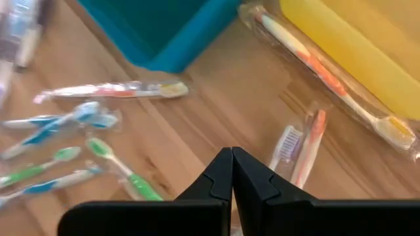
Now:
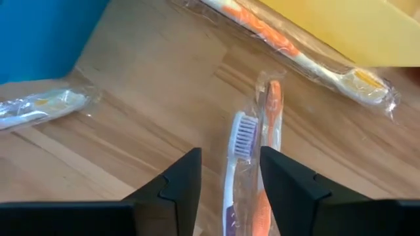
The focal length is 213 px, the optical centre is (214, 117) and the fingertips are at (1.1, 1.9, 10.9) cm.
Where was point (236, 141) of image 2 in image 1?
[282, 144]
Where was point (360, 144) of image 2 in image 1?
[385, 178]
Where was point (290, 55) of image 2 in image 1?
[339, 94]
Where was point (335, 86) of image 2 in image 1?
[371, 126]
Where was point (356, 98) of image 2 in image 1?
[386, 138]
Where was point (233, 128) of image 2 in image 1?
[282, 136]
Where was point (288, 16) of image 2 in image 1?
[343, 66]
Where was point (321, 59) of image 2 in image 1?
[363, 103]
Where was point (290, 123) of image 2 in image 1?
[327, 145]
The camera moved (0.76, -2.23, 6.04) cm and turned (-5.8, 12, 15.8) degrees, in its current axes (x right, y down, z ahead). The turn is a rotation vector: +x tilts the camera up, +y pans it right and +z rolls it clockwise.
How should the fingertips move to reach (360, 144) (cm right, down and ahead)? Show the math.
Match in image 1: (385, 178)
Lens distortion: small
Without the rotation = (385, 178) rotated by (5.8, -12, -15.8) degrees = (326, 113)
Shift in x = 326 - 360 = -34 px
Pixels from centre = 326 - 214 = 112 px
Depth = (focal length * move right - pixels from centre * move ahead) / shift = (213 * 0.76 - 112 * 6.04) / (-34) = (161.88 - 676.48) / (-34) = -514.6 / (-34) = 15.1 cm
Right of the camera ≈ 10.5 cm
Down from the camera ≈ 1.9 cm
Offset = (right, down, depth) - fingertips = (10.5, 1.9, 15.1) - (1.1, 1.9, 10.9) = (9.4, 0.0, 4.2) cm
Between the fingers? no
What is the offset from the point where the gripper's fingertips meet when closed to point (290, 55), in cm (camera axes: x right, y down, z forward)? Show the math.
Match in image 1: (339, 94)
Lens distortion: small
Without the rotation = (339, 94) rotated by (5.8, -12, -15.8) degrees = (275, 50)
Shift in x = 275 - 290 = -15 px
Pixels from centre = 275 - 214 = 61 px
Depth = (focal length * move right - pixels from centre * move ahead) / shift = (213 * 0.76 - 61 * 6.04) / (-15) = (161.88 - 368.44) / (-15) = -206.56 / (-15) = 13.8 cm
Right of the camera = (x - centre x) * depth / focal length = (290 - 214) * 13.8 / 213 = 4.9 cm
Down from the camera = (y - centre y) * depth / focal length = (55 - 117) * 13.8 / 213 = -4.0 cm
Offset = (right, down, depth) - fingertips = (4.9, -4.0, 13.8) - (1.1, 1.9, 10.9) = (3.8, -5.9, 2.9) cm
Between the fingers? no
